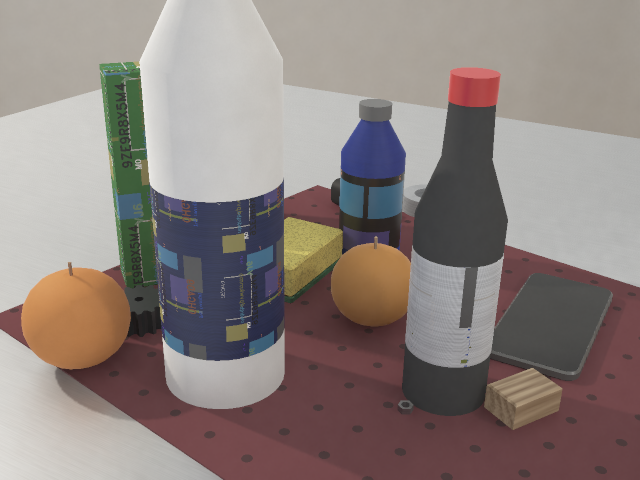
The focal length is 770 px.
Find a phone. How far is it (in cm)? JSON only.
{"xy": [551, 326], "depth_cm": 62.5}
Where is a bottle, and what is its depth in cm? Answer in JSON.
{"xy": [457, 257], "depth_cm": 48.0}
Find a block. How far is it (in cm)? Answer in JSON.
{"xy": [522, 398], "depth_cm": 51.5}
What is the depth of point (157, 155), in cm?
47.0
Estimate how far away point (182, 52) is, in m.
0.438
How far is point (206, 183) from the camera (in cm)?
46.3
